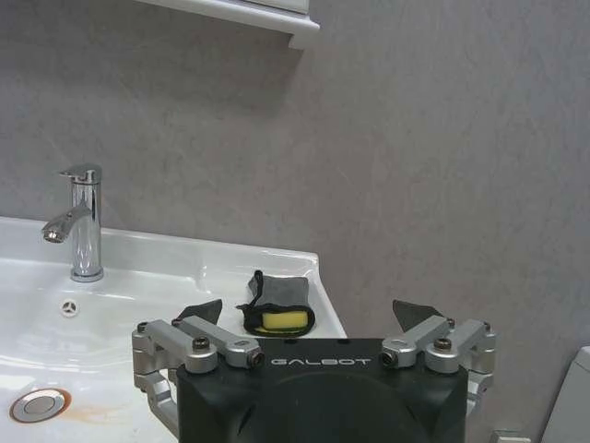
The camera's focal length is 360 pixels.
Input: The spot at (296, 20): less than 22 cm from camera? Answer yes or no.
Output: no
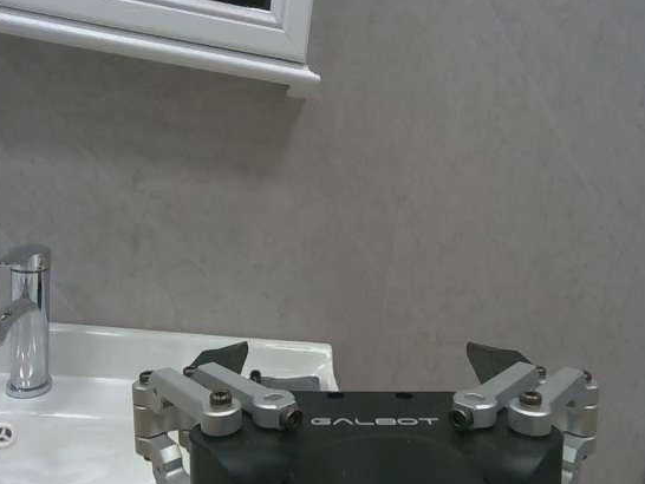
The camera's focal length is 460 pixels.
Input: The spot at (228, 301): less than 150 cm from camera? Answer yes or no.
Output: yes
